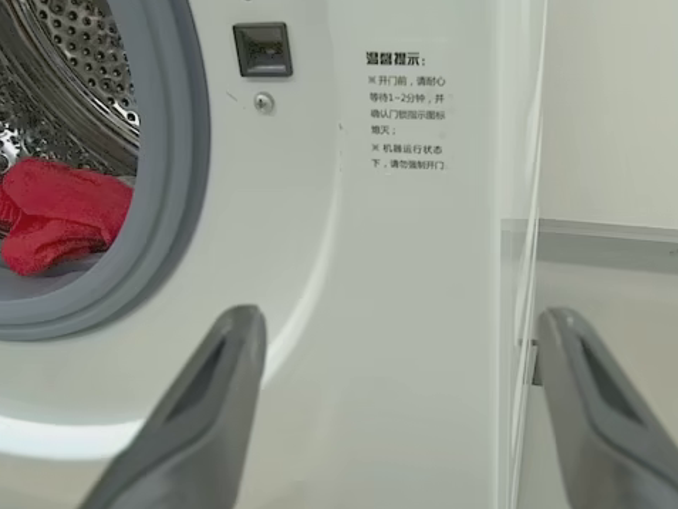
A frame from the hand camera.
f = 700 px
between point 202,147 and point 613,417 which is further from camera point 202,147
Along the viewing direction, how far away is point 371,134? around 268 mm
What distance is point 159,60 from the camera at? around 294 mm
